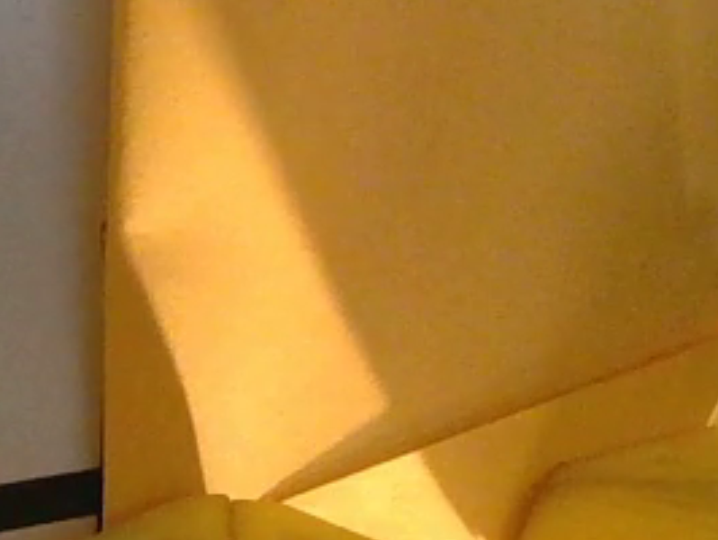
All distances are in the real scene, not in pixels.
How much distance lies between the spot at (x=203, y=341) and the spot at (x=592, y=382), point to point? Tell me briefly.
My estimate is 53 millimeters.
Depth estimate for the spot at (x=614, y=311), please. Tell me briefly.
Somewhere near 126 millimeters.
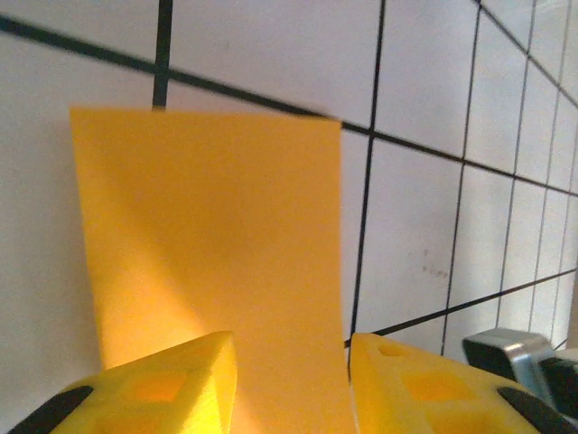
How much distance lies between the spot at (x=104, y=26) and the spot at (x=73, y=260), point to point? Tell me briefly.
My estimate is 61 millimeters.
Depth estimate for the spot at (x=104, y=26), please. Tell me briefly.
Somewhere near 91 millimeters.
